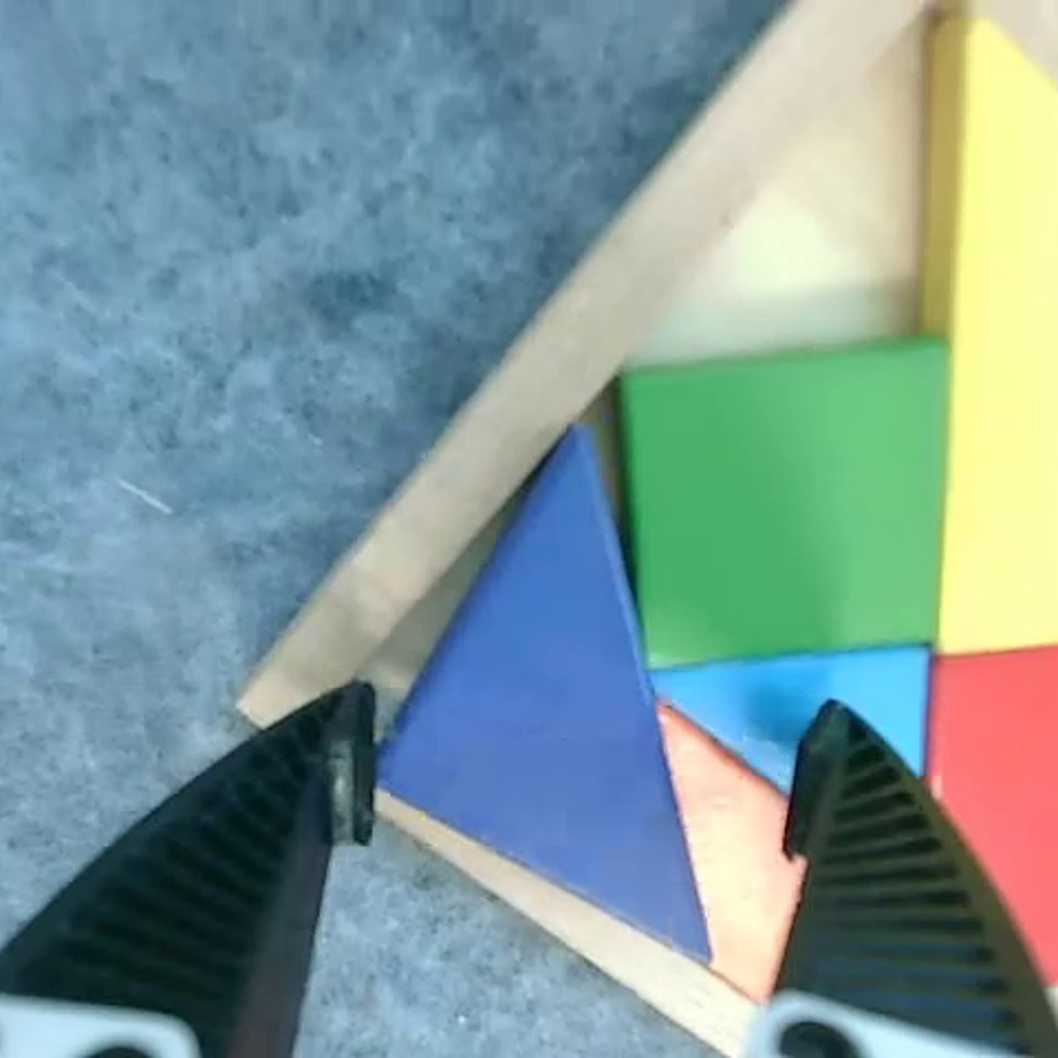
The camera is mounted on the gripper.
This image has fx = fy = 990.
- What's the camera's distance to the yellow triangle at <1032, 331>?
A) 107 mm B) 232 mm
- A)
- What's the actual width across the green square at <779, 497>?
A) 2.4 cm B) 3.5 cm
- B)
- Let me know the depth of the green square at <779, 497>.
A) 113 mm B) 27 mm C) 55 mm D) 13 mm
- A)
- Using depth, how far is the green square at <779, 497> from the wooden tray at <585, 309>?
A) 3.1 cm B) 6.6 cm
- A)
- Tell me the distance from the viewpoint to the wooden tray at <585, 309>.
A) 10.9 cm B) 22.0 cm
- A)
